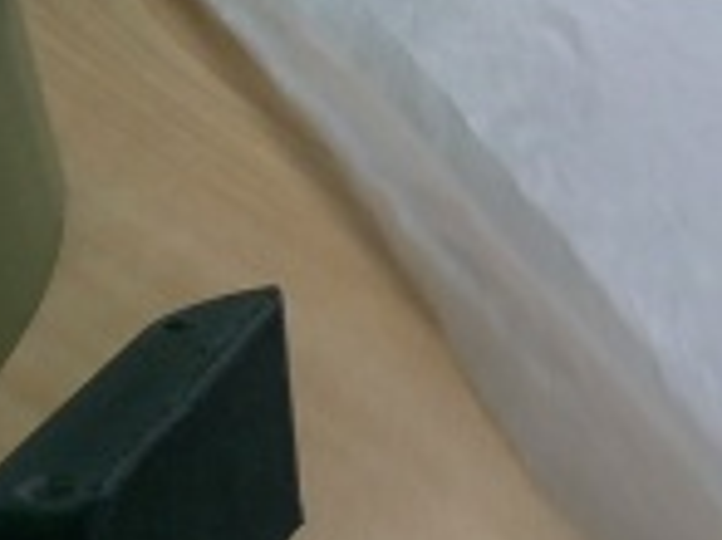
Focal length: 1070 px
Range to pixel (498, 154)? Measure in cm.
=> 22.7 cm
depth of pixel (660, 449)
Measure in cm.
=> 17.2 cm
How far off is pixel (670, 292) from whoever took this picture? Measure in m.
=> 0.195 m
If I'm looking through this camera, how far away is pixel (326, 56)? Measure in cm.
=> 25.6 cm
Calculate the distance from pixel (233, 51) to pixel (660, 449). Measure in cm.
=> 14.3 cm
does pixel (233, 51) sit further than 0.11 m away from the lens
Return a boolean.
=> True
